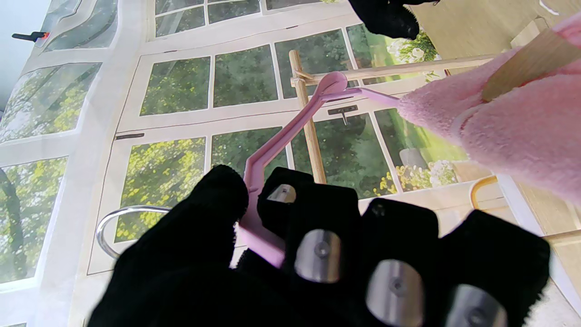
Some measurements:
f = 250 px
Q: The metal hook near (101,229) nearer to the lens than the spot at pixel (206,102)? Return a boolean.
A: true
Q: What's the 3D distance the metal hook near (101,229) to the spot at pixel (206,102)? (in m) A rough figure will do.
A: It's about 0.36 m.
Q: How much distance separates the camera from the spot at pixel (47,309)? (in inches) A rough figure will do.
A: Approximately 16 in.
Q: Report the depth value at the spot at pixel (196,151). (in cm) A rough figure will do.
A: 57 cm or so.
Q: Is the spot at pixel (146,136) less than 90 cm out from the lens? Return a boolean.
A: true
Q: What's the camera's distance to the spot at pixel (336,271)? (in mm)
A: Estimated at 64 mm.
